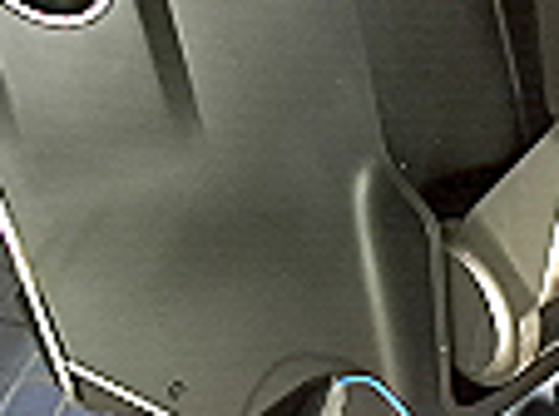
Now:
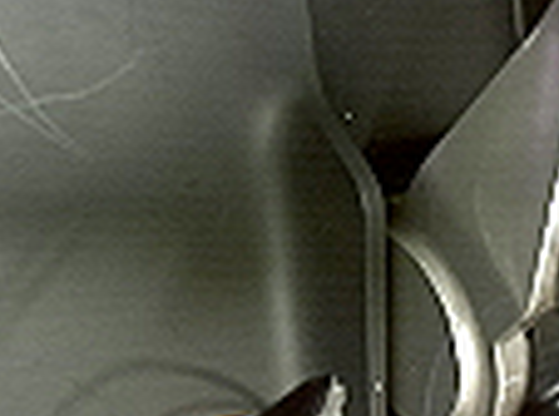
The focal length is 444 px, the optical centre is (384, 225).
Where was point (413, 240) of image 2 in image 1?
[459, 251]
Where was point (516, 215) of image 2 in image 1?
[524, 233]
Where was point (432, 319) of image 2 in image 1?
[477, 300]
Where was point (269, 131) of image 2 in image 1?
[361, 189]
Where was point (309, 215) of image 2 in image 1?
[390, 240]
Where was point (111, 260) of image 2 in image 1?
[280, 280]
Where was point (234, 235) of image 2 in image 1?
[345, 257]
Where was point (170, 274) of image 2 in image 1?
[311, 286]
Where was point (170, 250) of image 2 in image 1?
[310, 270]
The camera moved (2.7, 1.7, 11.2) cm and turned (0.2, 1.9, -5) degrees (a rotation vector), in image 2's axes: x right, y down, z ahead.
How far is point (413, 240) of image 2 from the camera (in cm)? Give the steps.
In image 1: (459, 251)
Lens distortion: small
Without the rotation = (459, 251) rotated by (-0.2, -1.9, 5) degrees = (441, 258)
Parallax in x = 441 - 413 = 28 px
Pixels from centre = 441 - 384 = 57 px
Depth = (focal length · move right - pixels from centre · move ahead) / parallax = (444 · 2.7 - 57 · 11.2) / 28 = (1198.8 - 638.4) / 28 = 560.4 / 28 = 20.0 cm
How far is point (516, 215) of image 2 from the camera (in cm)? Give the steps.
In image 1: (524, 233)
Lens distortion: small
Without the rotation = (524, 233) rotated by (-0.2, -1.9, 5) degrees = (507, 246)
Parallax in y = 246 - 215 = 31 px
Pixels from centre = 246 - 225 = 21 px
Depth = (focal length · move down - pixels from centre · move ahead) / parallax = (444 · 1.7 - 21 · 11.2) / 31 = (754.8 - 235.2) / 31 = 519.6 / 31 = 16.8 cm
